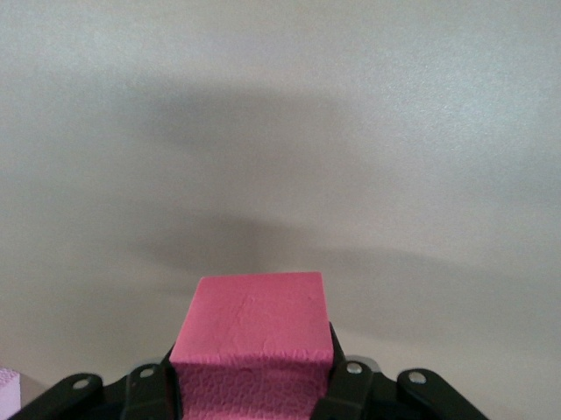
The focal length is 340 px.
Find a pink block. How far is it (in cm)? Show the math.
Location: (252, 358)
Edges: (174, 346), (331, 346)
Apparent size = 331 - 174 = 157 px
Real size: about 5.4 cm
Depth = focal length * real size / apparent size = 340 * 5.4 / 157 = 11.7 cm
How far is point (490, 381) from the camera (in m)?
0.26
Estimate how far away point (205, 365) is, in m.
0.11
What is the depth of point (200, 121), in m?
0.23
